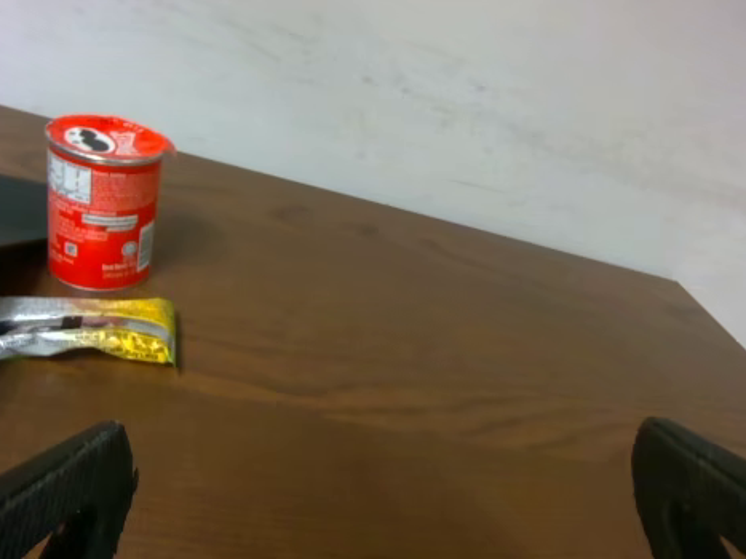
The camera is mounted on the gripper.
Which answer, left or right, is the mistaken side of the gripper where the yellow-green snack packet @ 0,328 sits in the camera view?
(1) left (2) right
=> 2
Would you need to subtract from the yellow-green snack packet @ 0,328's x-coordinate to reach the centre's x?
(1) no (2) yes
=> 1
